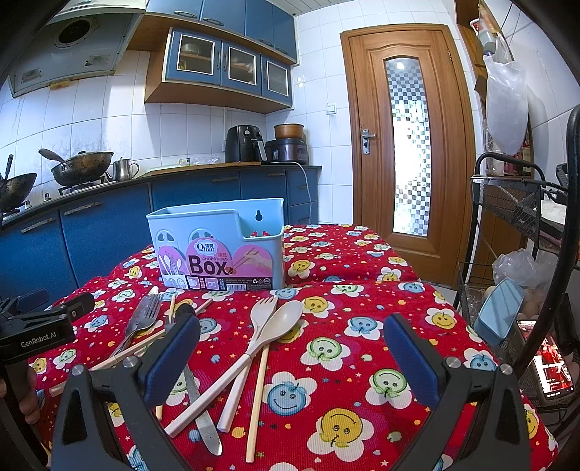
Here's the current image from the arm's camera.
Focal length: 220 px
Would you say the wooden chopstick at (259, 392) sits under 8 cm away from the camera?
no
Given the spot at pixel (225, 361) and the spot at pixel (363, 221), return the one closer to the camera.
The spot at pixel (225, 361) is nearer the lens.
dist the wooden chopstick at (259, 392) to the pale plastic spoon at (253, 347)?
The distance is about 4.1 cm.
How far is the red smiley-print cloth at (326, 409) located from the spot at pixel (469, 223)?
Roughly 150.0 cm in a straight line.
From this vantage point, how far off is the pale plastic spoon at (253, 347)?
About 16.5 cm.
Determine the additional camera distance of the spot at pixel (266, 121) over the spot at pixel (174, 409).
Approximately 162.8 cm.
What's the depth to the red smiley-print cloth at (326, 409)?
Estimated at 11.5 cm.
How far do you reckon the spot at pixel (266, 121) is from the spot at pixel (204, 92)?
Estimated: 80.8 cm.
